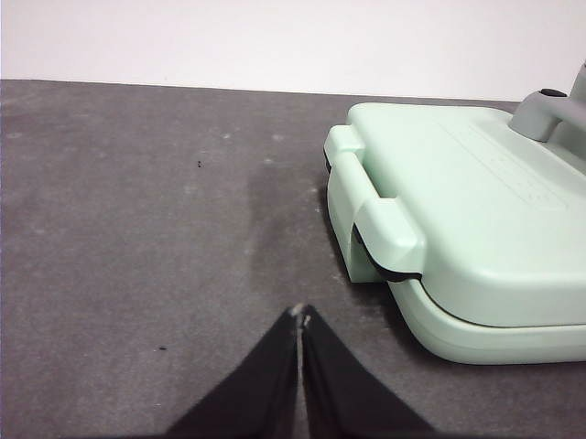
Question: Pick the farther one: the spot at (481,279) or the spot at (44,107). Answer in JSON.
Answer: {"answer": "spot at (44,107)"}

Question: Distance, the spot at (19,144) to the spot at (424,59) (cm)? Roughly is fine. Answer in JSON.
Answer: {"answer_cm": 59}

Question: Depth check: is the spot at (424,59) in front of the spot at (504,261) from the camera's point of view? Answer in JSON.
Answer: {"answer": false}

Question: How far from the camera would you say the spot at (19,144) is (cm)? Roughly is fine. Answer in JSON.
Answer: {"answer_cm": 44}

Question: which of the spot at (315,109) and the spot at (31,122) does the camera see from farther away
Answer in JSON.
Answer: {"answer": "spot at (315,109)"}

